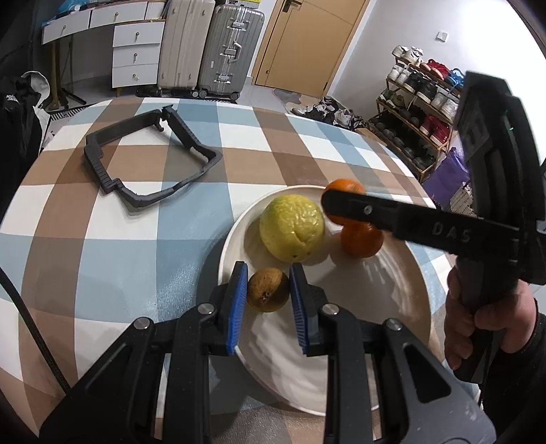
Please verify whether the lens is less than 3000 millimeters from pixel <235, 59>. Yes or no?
Yes
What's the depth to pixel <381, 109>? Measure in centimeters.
175.2
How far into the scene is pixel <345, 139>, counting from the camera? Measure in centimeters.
46.2
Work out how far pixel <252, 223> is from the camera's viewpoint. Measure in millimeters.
189
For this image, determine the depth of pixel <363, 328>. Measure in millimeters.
71
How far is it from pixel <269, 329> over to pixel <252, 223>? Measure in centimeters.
9.2
